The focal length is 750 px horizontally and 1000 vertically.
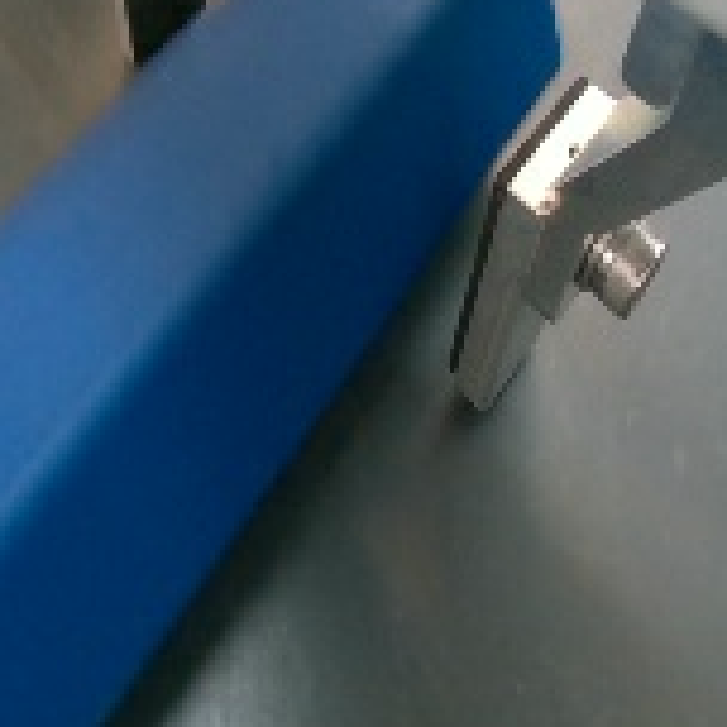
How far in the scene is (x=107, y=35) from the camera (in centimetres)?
16.5

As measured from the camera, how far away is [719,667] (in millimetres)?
124

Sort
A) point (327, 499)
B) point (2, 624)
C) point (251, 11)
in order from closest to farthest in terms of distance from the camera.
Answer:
point (2, 624) → point (251, 11) → point (327, 499)

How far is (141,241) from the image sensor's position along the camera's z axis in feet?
0.297

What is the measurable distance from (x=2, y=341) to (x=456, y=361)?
7.5 cm

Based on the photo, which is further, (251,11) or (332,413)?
(332,413)

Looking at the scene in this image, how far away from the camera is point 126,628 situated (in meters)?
0.091

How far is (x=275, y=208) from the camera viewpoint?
3.75 inches

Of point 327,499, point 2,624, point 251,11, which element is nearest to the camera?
point 2,624

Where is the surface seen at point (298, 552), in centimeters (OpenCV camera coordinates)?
(-1.1, 2.3, 12.5)

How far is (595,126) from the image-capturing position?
4.70 inches

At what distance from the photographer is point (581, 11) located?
17.7cm

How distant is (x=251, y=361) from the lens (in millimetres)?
97

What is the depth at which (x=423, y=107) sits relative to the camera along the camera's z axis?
0.112 metres

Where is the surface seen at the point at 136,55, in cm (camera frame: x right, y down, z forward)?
(-5.2, -5.3, 16.3)

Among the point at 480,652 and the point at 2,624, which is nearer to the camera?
the point at 2,624

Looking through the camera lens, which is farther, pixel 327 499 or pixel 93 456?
pixel 327 499

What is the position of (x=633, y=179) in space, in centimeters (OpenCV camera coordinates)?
(3.6, -1.9, 10.4)

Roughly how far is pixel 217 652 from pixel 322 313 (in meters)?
0.045

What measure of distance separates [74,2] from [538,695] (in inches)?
5.85
